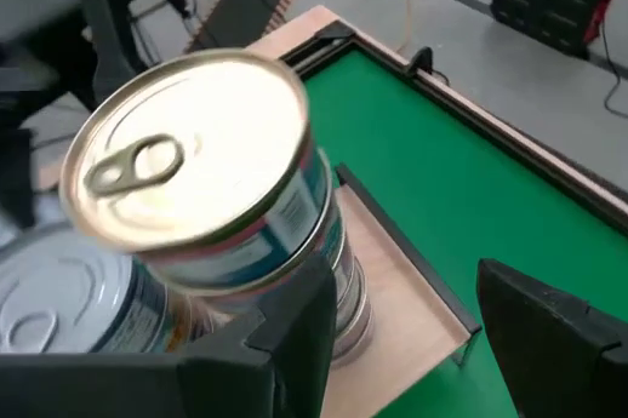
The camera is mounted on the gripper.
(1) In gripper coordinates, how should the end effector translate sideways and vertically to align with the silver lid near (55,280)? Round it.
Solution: Left: 16 cm, down: 4 cm.
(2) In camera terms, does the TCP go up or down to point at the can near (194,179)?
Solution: Up.
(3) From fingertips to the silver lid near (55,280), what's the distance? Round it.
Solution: 18 cm.
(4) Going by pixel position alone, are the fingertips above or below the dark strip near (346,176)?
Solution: Below.
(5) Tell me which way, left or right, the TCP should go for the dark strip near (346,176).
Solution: Left.
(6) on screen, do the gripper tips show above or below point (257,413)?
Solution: Above.
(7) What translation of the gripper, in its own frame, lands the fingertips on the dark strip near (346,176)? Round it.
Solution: Left: 4 cm, down: 6 cm, forward: 28 cm.
